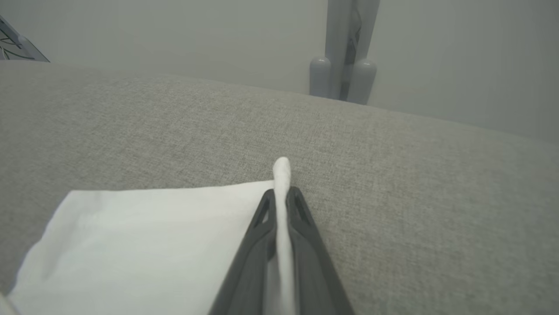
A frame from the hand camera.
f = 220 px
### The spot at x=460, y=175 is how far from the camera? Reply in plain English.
Close to 0.105 m.

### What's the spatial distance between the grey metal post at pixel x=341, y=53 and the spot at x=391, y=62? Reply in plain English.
About 0.084 m.

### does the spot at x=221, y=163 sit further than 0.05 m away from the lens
Yes

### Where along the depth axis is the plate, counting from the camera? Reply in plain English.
This image doesn't seem to have a plate in it.

